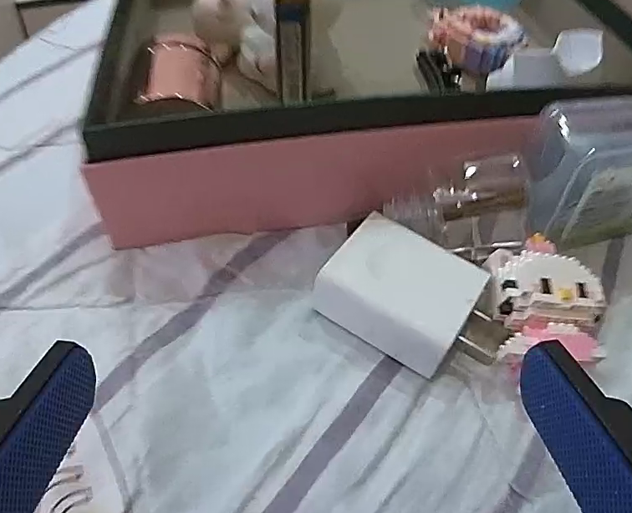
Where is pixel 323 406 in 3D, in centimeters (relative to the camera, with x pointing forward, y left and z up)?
(15.9, -0.3, -4.8)

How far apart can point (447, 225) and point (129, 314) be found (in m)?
0.120

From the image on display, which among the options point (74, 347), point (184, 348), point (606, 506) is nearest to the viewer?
point (606, 506)

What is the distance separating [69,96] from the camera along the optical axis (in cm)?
25.4

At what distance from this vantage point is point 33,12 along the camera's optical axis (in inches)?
38.38

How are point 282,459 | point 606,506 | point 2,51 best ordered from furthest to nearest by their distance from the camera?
point 2,51
point 282,459
point 606,506

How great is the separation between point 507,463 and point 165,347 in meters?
0.119

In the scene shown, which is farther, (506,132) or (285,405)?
(506,132)

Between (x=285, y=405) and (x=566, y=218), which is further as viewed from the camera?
(x=566, y=218)

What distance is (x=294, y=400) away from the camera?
160 millimetres

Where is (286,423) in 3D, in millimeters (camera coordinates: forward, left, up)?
(155, 9, -52)

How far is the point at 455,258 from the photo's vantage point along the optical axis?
17.3 centimetres

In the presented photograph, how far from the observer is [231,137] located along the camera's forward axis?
167 mm

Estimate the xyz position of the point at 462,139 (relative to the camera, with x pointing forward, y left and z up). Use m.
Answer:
(0.182, -0.055, 0.042)

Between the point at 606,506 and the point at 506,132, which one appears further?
the point at 506,132

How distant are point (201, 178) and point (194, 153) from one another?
0.011 m

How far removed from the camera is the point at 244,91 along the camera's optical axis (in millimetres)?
255

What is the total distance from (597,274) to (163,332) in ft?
0.565

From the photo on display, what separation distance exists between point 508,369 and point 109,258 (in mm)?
154

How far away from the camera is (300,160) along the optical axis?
17.7 cm

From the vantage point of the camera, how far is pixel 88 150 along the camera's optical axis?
0.524ft

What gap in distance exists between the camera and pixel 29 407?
8.1 cm

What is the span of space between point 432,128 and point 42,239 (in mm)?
161
